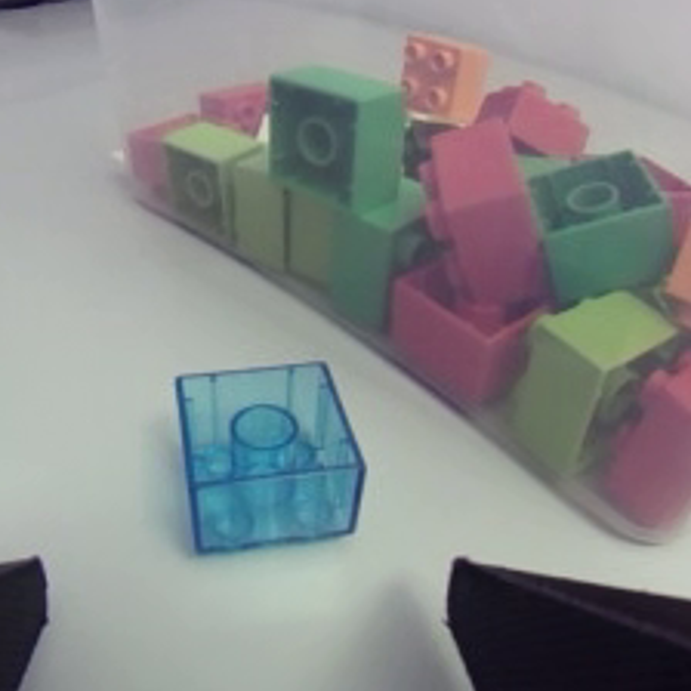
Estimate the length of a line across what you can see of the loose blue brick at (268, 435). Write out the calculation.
Physical size ≈ 3.5 cm
Edges: (260, 369), (282, 543)
Apparent size = √((282 − 260)² + (543 − 369)²) = 175 px
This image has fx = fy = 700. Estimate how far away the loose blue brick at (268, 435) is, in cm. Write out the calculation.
Distance = focal length × physical size ÷ apparent size = 700 × 3.5 ÷ 175 = 14.0 cm
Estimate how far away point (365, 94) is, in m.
0.139
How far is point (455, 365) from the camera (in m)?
0.159
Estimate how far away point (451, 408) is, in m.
0.169
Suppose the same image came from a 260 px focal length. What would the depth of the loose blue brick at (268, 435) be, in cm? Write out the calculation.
Distance = focal length × physical size ÷ apparent size = 260 × 3.5 ÷ 175 = 5.2 cm
